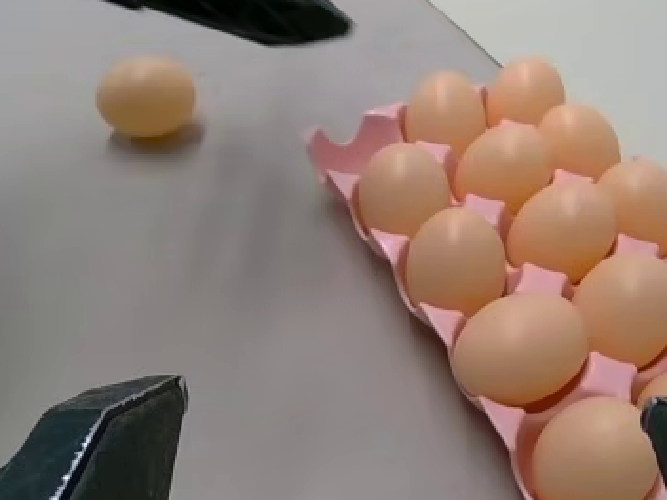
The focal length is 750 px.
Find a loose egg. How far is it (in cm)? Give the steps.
Pixel: (149, 97)
Edges: (95, 102), (194, 102)
Size in the image = 194 - 95 = 99 px
Actual size ~ 4.8 cm
Distance from the camera = focal length * actual size / size in the image = 750 * 4.8 / 99 = 36.4 cm
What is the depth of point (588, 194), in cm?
29.8
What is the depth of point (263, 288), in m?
0.330
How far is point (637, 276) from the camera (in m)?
0.272
